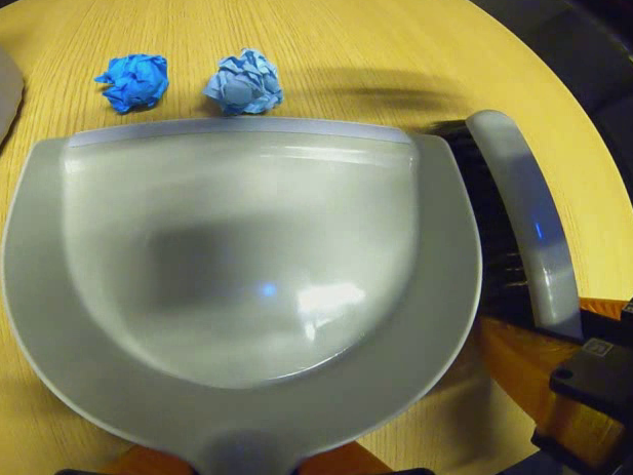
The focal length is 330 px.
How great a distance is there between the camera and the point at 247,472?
0.239ft

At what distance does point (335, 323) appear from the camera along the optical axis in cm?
12.5

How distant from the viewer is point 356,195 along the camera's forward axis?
0.448 feet

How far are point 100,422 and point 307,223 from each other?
112 mm

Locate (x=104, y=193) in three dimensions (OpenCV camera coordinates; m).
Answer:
(-0.083, -0.024, 0.111)

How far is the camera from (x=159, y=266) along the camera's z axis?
0.114 metres

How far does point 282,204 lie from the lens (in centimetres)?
12.9

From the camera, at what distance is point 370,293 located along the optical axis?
5.16 inches

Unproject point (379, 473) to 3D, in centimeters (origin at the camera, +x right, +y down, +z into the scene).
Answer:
(2.5, 7.8, 7.5)

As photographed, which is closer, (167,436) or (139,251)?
(167,436)

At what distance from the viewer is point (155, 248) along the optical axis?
0.115m

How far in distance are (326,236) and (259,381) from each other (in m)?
0.070

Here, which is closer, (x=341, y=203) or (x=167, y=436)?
(x=167, y=436)

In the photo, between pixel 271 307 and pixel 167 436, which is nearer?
pixel 167 436

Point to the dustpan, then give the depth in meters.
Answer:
(244, 258), 0.123 meters

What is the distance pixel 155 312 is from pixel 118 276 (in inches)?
0.88

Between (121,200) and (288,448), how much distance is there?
121mm

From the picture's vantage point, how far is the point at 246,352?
0.114 m
